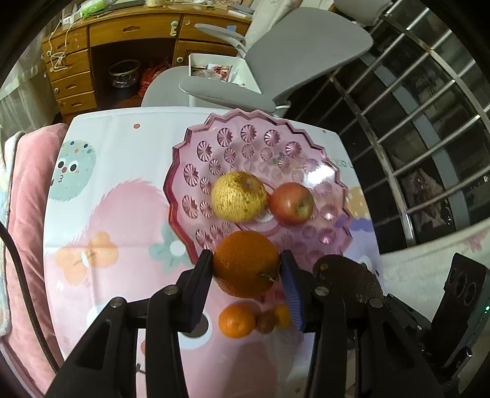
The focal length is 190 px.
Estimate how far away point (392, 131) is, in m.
0.396
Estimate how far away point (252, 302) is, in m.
0.241
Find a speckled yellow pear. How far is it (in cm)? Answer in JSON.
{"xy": [238, 196], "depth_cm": 22.0}
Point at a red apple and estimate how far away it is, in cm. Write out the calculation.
Location: (291, 204)
Edges: (280, 185), (303, 223)
Span in pixels = sqrt((303 - 280)**2 + (223 - 185)**2) = 44 px
Actual span ~ 6.4 cm
Distance = focal length * actual span / span in pixels = 190 * 6.4 / 44 = 27.6 cm
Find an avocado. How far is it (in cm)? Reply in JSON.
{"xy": [346, 275], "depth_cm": 12.8}
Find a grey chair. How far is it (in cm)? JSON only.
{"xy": [276, 61], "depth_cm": 48.6}
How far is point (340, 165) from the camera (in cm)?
41.9
